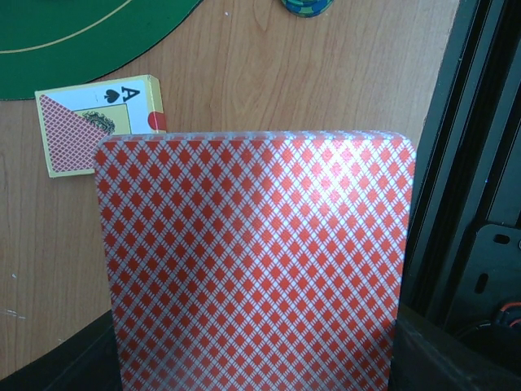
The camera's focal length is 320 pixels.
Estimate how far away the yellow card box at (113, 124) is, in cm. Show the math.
True size ≈ 9.3 cm
Opposite edges: (42, 135), (163, 117)
Size in the image = √((163 - 42)² + (135 - 117)²) = 122 px
Depth = focal length · true size / size in the image = 320 · 9.3 / 122 = 24.4 cm
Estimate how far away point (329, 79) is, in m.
0.23
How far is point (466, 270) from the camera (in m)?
0.23
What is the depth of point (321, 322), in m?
0.07
